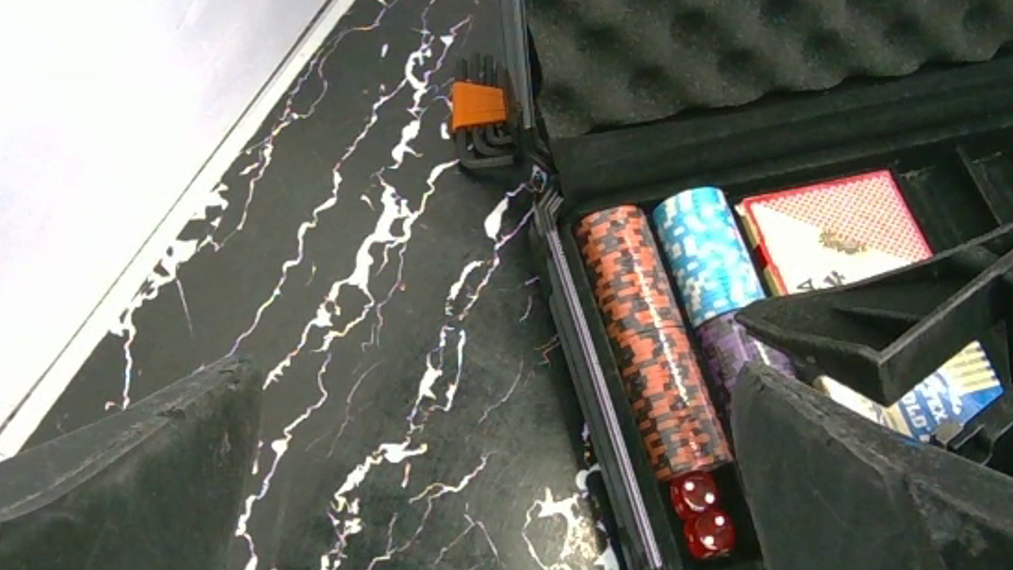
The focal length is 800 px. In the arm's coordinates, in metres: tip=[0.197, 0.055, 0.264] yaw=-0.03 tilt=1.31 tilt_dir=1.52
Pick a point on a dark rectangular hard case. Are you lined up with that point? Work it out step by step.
Dark rectangular hard case: at (986, 145)
Where the gripper would land if it went straight down: (459, 544)
Error right in the image ≈ 0.298 m
Error up in the image ≈ 0.220 m
Image right, in the arm's axes = (cos(yaw), sin(yaw)) = (cos(-0.03), sin(-0.03)) = (1.000, -0.030)
Image up, in the arm's axes = (-sin(yaw), cos(yaw)) = (0.030, 1.000)
Move = error right × image right + error up × image up = 0.298 × (1.000, -0.030) + 0.220 × (0.030, 1.000) = (0.305, 0.211) m
Goal = tip + move = (0.197, 0.055) + (0.305, 0.211) = (0.502, 0.266) m
Length of the move = √(0.305² + 0.211²) = 0.371 m
Lined up (within 0.02 m)? 0.371 ≥ 0.02, so no
